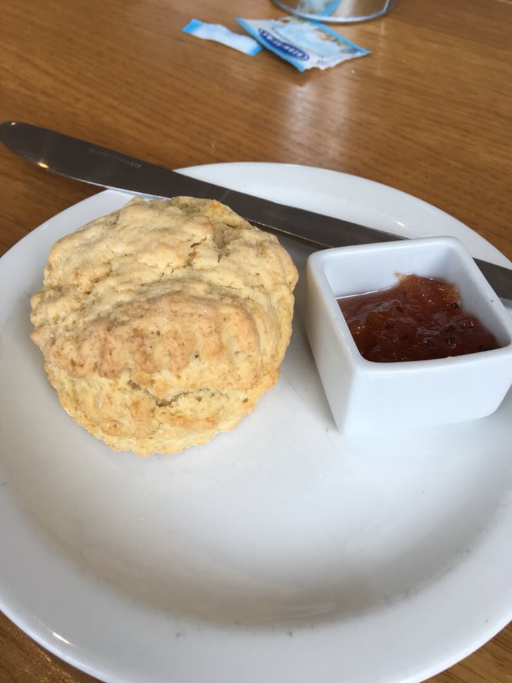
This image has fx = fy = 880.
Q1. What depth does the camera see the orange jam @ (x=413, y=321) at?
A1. 26.9 centimetres

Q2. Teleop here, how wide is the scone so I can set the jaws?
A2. 7.5 centimetres

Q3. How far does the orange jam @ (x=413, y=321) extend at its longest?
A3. 4.6 centimetres

